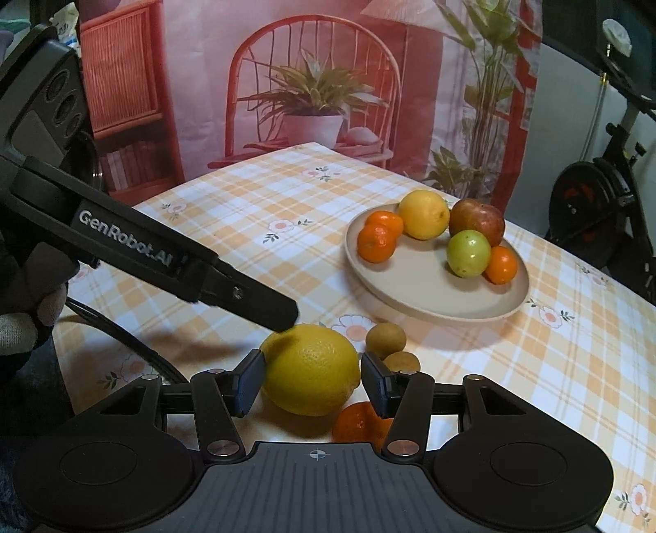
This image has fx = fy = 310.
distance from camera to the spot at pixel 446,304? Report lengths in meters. About 0.259 m.
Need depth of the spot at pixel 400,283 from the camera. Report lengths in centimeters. It's 27.9 cm away.
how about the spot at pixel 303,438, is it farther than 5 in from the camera yep
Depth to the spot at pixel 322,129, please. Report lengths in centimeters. Looks like 66.1 cm.
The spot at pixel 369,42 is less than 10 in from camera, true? nope
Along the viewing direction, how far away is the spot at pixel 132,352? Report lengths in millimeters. The camera is 219 mm from the spot at pixel 132,352.
